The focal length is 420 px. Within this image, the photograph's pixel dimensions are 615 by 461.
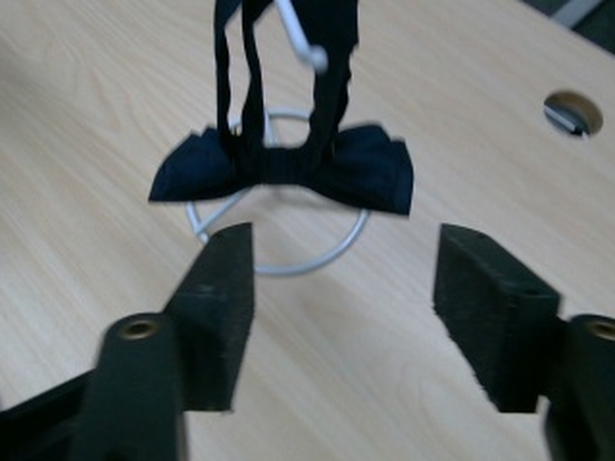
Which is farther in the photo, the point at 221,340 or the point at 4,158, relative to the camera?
the point at 4,158

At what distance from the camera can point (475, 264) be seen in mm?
82

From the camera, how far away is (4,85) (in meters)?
0.34

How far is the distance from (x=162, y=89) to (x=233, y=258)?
12.02 inches

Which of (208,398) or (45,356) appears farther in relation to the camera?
(45,356)

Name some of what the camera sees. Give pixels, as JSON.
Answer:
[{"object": "black bow tie", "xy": [281, 168]}]

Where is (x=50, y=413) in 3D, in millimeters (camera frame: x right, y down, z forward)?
(-39, 28, 63)

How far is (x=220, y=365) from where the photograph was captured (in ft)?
0.24

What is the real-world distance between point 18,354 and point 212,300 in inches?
10.28

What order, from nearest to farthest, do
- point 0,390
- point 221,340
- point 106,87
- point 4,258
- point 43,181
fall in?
1. point 221,340
2. point 0,390
3. point 4,258
4. point 43,181
5. point 106,87

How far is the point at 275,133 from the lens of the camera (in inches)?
12.95

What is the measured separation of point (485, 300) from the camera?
0.256 ft

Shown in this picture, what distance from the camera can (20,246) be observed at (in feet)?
0.95

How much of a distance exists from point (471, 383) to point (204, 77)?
30.6 cm

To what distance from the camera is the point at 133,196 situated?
305mm

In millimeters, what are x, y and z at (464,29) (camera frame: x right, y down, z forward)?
(143, -183, 378)

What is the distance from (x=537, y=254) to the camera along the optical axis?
0.973ft

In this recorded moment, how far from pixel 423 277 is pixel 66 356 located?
237 mm
